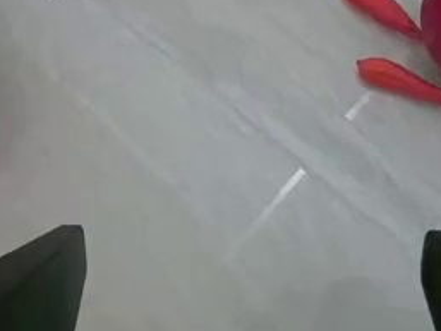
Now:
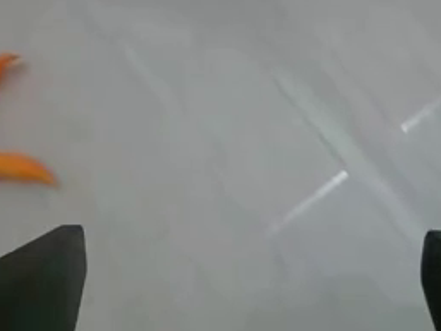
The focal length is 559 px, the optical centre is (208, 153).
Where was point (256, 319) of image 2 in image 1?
[128, 264]
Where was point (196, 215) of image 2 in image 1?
[69, 190]
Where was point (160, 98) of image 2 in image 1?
[28, 100]
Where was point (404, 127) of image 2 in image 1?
[224, 82]
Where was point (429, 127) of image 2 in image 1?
[244, 78]
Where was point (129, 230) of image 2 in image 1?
[16, 215]
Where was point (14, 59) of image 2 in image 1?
out of view
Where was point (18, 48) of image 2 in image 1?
out of view
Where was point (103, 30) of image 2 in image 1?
out of view
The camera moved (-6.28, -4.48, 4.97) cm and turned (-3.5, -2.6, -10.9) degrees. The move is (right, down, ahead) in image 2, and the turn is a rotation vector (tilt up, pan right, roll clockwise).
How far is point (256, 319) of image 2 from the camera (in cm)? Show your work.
In image 1: (128, 264)
Lens distortion: small
Corrected for the turn = (128, 264) rotated by (3.5, 2.6, 10.9) degrees = (138, 214)
Disparity in x = 138 - 256 = -118 px
Pixels from centre = 138 - 208 = -70 px
Depth = (focal length · move right - pixels from centre · move ahead) / disparity = (559 · (-6.28) - (-70) · 4.97) / (-118) = (-3510.52 - (-347.9)) / (-118) = -3162.62 / (-118) = 26.8 cm
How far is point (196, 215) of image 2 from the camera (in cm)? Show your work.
In image 1: (69, 190)
Lens distortion: small
Corrected for the turn = (69, 190) rotated by (3.5, 2.6, 10.9) degrees = (94, 132)
Disparity in x = 94 - 196 = -102 px
Pixels from centre = 94 - 208 = -114 px
Depth = (focal length · move right - pixels from centre · move ahead) / disparity = (559 · (-6.28) - (-114) · 4.97) / (-102) = (-3510.52 - (-566.58)) / (-102) = -2943.94 / (-102) = 28.9 cm
